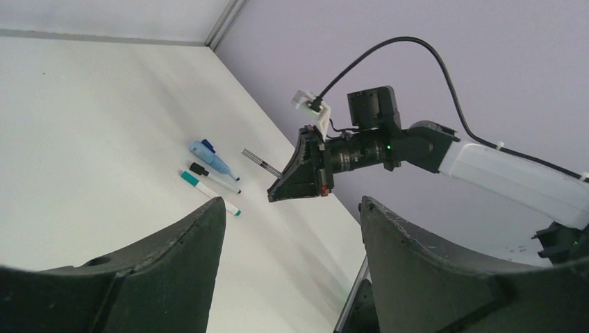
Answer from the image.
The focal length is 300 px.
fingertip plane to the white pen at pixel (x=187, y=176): 23.1 centimeters
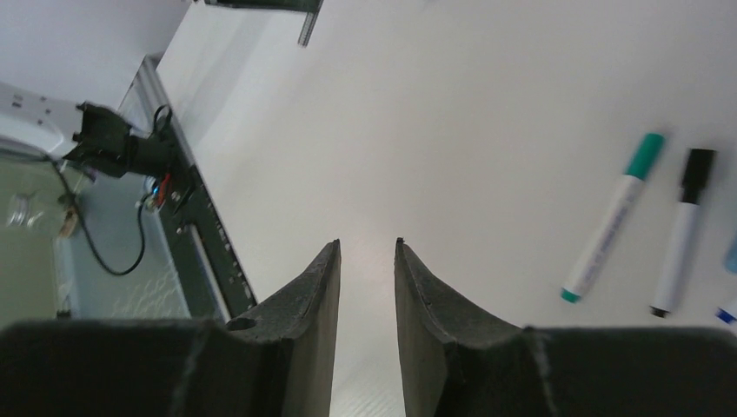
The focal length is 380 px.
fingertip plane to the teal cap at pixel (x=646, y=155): 9.6 centimeters
